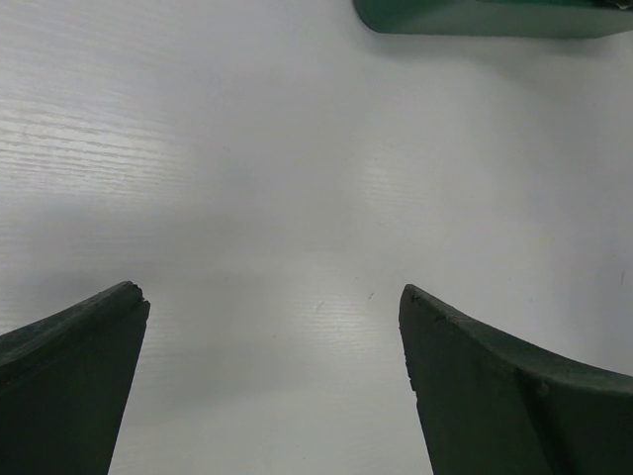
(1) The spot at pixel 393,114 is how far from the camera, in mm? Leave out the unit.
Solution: 305
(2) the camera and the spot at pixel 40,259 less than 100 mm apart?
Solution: no
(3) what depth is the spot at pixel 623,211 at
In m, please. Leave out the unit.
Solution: 0.478
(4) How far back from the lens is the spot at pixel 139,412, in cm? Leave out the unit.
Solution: 23.0
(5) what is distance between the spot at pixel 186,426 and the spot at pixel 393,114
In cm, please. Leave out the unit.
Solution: 24.3
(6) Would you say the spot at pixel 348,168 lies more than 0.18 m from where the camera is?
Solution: yes
